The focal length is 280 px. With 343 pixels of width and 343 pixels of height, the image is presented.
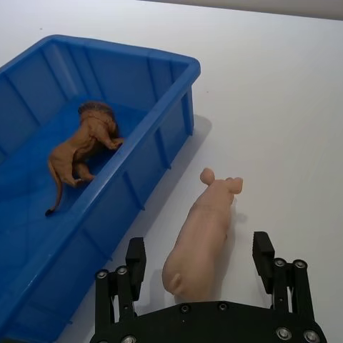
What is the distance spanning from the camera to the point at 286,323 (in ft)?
0.325

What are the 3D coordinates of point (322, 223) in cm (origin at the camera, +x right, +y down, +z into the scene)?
(11.8, 4.1, 21.2)

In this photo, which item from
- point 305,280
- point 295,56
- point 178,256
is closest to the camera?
point 305,280

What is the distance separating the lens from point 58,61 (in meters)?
0.313

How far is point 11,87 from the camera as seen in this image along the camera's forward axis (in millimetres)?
279

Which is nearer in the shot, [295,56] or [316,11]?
[295,56]

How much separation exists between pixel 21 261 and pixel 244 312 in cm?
18.9

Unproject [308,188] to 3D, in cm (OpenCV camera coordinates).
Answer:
(11.8, 1.4, 23.3)

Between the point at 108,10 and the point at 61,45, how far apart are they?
261 millimetres

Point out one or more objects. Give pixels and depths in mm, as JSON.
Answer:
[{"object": "pale pink pig doll", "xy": [202, 233], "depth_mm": 170}, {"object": "reddish-brown maned doll", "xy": [81, 146], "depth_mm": 255}, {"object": "blue box", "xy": [128, 53], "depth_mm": 267}]

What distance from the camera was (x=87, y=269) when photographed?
0.193 m

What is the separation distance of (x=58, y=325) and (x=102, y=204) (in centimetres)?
8.3

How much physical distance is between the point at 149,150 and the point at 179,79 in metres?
0.064

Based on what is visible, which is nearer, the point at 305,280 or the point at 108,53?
the point at 305,280

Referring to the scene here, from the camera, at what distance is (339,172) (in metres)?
0.238

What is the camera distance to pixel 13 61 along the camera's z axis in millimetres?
279

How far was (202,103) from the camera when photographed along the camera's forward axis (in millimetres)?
318

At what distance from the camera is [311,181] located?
23.7 cm
